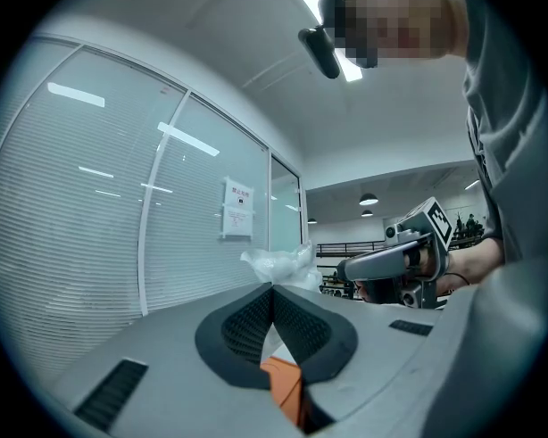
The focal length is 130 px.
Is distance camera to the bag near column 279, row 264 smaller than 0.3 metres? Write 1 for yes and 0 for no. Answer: 1
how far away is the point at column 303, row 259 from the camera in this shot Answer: 0.138 metres.
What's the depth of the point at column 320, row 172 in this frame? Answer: 2.332 metres.
